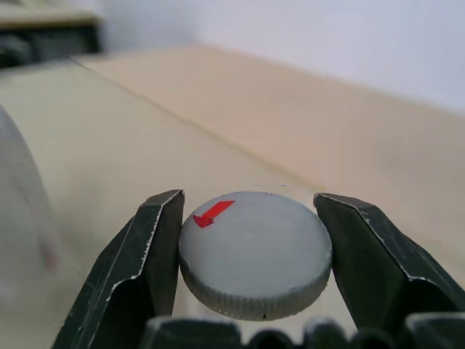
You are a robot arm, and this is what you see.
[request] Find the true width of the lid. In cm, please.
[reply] 4.3
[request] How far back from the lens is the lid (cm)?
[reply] 8.0
